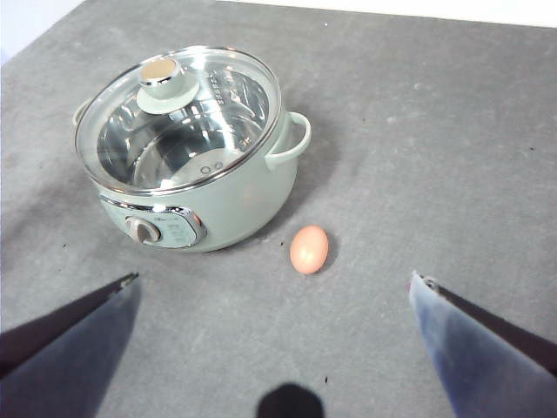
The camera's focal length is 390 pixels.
The nearer to the camera, of the surface at x=228, y=302 and the surface at x=454, y=129, is the surface at x=228, y=302.
The nearer to the camera, of the surface at x=515, y=293 and the surface at x=216, y=139, is the surface at x=515, y=293.
The nearer to the camera, of the surface at x=508, y=242 and the surface at x=10, y=356, is the surface at x=10, y=356.
Measured in 3D, the distance from the surface at x=508, y=242 to the surface at x=515, y=293 is 60 mm.
From the viewpoint of this photo, the surface at x=244, y=17 is 795 mm away.
Measured in 3D, the distance from the surface at x=244, y=17 to the surface at x=10, y=356 is 831 mm.
